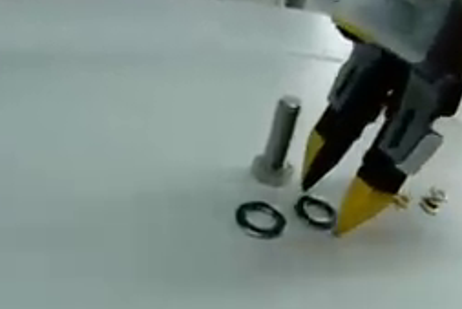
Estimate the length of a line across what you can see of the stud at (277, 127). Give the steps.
Physical size ~ 6.9 cm
Edge pixels: (268, 183), (283, 96)
Size in pixels = sqrt((283 - 268)**2 + (183 - 96)**2) = 88 px
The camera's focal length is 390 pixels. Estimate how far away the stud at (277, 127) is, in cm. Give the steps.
Distance from the camera = focal length * physical size / size in pixels = 390 * 6.9 / 88 = 30.6 cm
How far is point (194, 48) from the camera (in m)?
0.597
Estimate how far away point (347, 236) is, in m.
0.258
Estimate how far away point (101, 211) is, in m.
0.250
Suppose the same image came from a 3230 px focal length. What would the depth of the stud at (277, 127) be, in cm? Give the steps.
Distance from the camera = focal length * physical size / size in pixels = 3230 * 6.9 / 88 = 253.3 cm
